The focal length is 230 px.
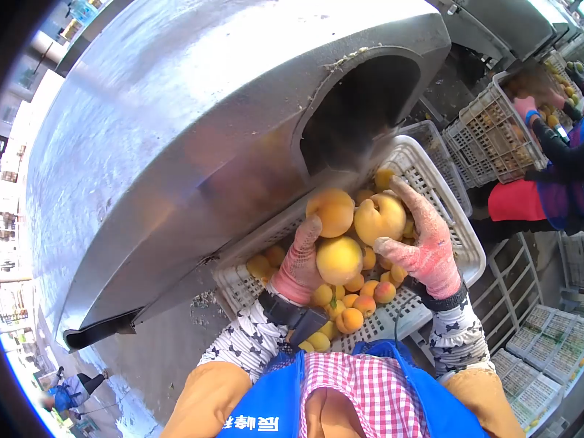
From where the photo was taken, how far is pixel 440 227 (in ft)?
0.722

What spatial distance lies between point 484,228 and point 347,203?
1.951 m

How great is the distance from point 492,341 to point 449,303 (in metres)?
1.735

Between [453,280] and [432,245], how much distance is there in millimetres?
64

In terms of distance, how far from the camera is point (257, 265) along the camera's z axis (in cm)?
61.0

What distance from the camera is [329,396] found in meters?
0.179

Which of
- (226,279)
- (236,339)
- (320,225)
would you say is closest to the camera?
(320,225)

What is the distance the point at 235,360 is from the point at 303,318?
0.415 ft

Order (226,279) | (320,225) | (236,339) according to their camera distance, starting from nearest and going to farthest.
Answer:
(320,225), (236,339), (226,279)

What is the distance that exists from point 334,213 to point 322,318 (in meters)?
0.151

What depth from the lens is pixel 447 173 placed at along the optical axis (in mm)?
975

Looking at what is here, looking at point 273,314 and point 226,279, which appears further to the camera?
point 226,279

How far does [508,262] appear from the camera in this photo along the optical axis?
1.123 m

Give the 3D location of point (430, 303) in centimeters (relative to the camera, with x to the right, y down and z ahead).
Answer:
(18.9, 11.9, 25.3)

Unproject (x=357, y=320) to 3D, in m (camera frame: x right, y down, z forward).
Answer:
(0.157, 0.252, 0.499)

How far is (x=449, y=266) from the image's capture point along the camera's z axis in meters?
0.221

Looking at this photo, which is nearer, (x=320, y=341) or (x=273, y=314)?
(x=273, y=314)

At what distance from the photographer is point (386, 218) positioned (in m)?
0.245

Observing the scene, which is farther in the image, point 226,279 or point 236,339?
point 226,279

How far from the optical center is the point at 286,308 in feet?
0.988

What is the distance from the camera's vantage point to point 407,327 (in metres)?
0.370

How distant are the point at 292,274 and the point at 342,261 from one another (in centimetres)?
7.1

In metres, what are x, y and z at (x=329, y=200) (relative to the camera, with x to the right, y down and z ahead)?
(0.043, -0.022, 0.258)
